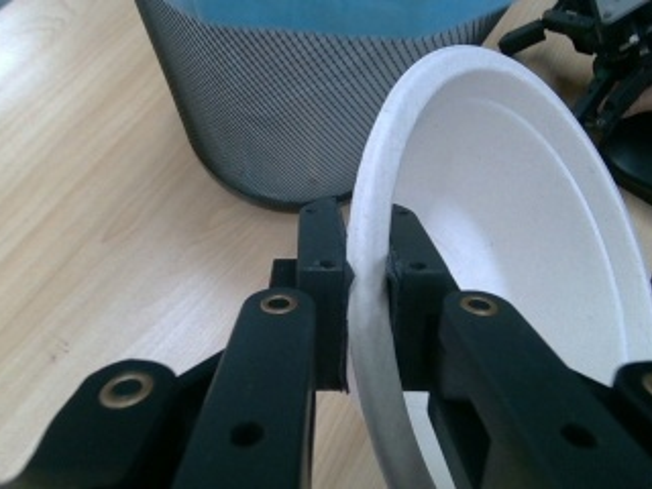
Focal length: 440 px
In the depth comparison of the bin at <300, 100> and point <31, 137>, the closer one is the bin at <300, 100>.
The camera's distance to the bowl at <522, 204> comes out to 20cm.
The depth of point <117, 371> is 6cm.
Between the bowl at <522, 204> and point <443, 214>, the distance is 4cm.
The real-world distance between point <109, 27> and the bin at <300, 100> is approximately 28cm.
The camera sees point <113, 62> at a depth of 38cm.
Along the camera's viewing axis, point <109, 27> is 39cm out.
